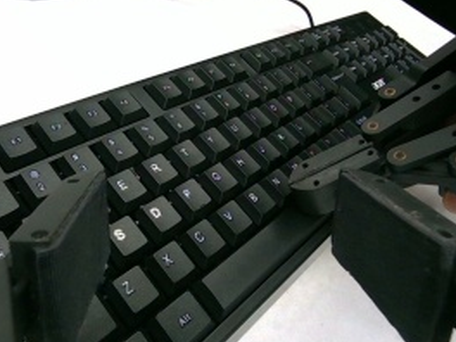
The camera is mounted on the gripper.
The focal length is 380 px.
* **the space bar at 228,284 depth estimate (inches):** 6.0
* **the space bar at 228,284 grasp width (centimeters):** 1.6
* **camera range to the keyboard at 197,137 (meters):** 0.196
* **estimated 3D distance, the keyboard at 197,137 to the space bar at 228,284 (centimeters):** 7.7
